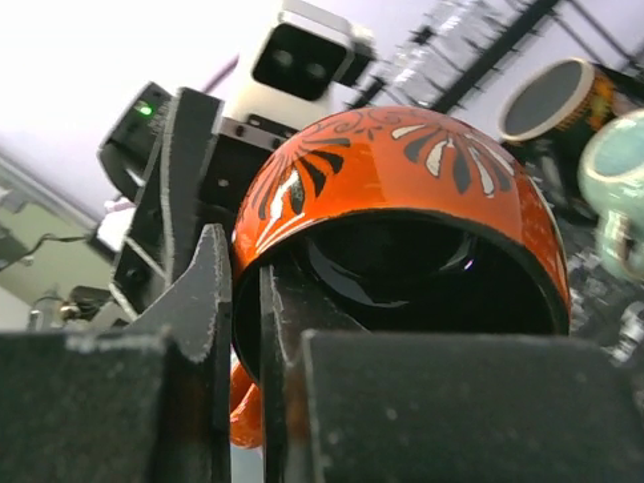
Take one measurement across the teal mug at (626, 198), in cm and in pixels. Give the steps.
Real size ~ 13.3 cm
Edges: (626, 115), (626, 277)
Size in the image = 277 - 115 = 162 px
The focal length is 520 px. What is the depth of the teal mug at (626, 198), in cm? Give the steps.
Distance from the camera = focal length * real size / size in the image = 520 * 13.3 / 162 = 42.7 cm
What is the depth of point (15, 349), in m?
0.034
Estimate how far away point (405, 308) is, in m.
0.163
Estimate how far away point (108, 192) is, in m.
0.869
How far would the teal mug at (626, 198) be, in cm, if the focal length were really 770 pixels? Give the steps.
Distance from the camera = focal length * real size / size in the image = 770 * 13.3 / 162 = 63.2 cm
